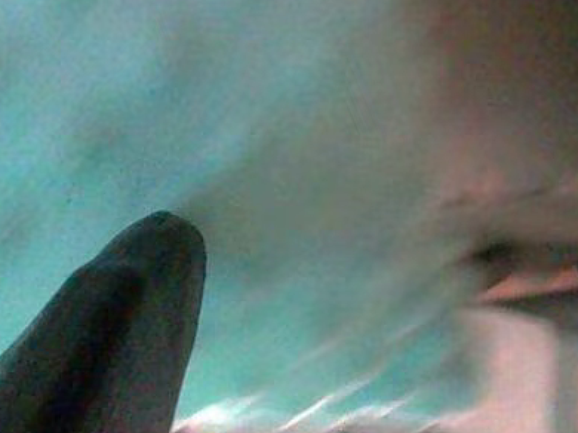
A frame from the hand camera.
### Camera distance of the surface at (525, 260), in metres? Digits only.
0.807

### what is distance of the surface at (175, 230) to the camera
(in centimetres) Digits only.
7.3

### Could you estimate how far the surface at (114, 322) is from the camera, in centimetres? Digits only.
7.1

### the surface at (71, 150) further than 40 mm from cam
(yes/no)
yes

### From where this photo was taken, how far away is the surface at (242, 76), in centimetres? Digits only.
10.3

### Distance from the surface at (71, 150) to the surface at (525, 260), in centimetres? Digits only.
79.9

